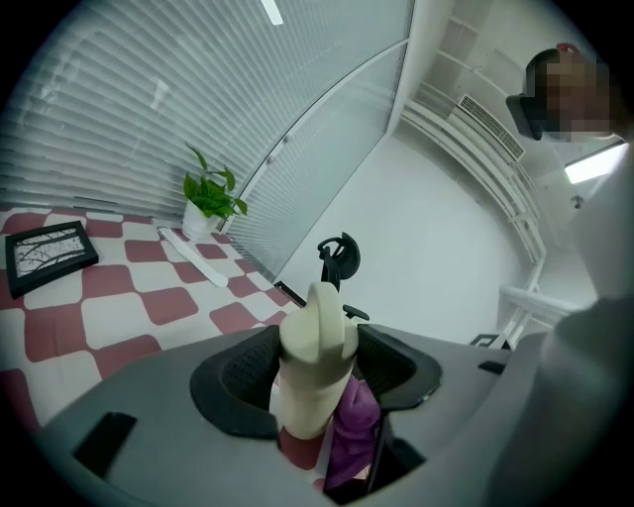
<question>What's the camera's distance to the potted plant at [210, 199]? (Unit: meters) Roughly is fine. Number only.</question>
<answer>0.3</answer>
<question>Is the cream drink container at [314, 328] less than 0.03 m away from where the picture was taken? True or false?</question>
<answer>False.</answer>
<question>what depth is pixel [255, 182] at
(Unit: meters) Roughly is fine. Number only.</question>
<answer>0.5</answer>
